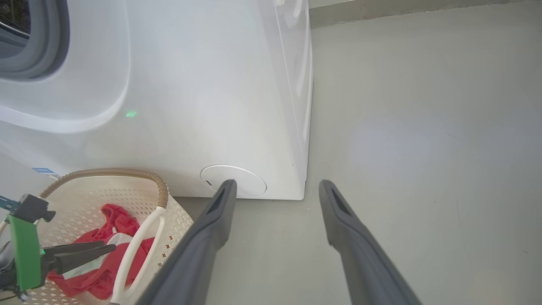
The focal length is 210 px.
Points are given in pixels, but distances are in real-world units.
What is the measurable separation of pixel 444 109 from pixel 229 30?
47.2cm

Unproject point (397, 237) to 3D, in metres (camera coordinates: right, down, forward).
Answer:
(0.178, 0.121, 0.287)

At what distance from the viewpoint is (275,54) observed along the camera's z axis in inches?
6.46

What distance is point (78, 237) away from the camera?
15.36 inches

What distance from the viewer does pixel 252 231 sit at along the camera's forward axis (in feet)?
1.120

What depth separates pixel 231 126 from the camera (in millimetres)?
215

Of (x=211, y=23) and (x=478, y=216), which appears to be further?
(x=478, y=216)

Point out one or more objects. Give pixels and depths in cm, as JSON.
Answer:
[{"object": "washing machine", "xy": [190, 85], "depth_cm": 18.1}, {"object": "basket", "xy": [106, 171], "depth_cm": 33.6}]

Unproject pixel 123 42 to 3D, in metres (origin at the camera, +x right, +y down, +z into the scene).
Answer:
(-0.123, -0.090, 0.165)

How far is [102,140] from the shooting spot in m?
0.278

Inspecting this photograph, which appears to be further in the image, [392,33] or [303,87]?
[392,33]

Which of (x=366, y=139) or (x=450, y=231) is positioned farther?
(x=366, y=139)

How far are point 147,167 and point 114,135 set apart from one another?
0.257 ft

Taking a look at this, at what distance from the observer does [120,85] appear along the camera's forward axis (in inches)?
8.25

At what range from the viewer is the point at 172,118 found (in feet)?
0.720

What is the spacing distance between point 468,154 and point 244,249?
409mm

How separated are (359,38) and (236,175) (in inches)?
24.87

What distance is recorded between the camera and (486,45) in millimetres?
502
